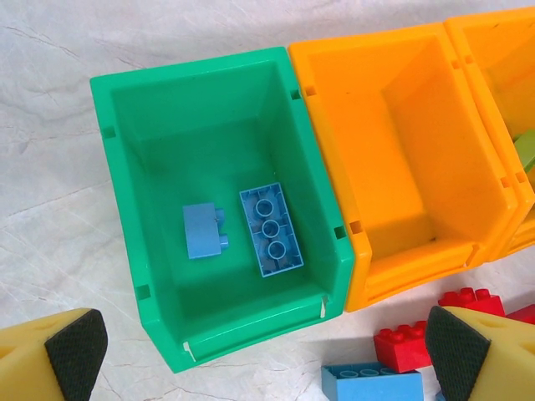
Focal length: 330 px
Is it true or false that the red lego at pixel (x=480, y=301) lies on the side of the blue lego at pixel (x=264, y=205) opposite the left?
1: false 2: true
2
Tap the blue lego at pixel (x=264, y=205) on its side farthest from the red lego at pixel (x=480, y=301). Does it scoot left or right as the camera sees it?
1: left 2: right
2
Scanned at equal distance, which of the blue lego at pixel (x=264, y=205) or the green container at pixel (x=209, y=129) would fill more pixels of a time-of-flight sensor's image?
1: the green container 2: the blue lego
1
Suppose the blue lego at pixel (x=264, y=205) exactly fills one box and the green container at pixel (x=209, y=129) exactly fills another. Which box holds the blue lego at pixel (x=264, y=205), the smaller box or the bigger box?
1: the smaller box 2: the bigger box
1
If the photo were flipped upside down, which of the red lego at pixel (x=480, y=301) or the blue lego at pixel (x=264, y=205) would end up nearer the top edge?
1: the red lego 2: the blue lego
1
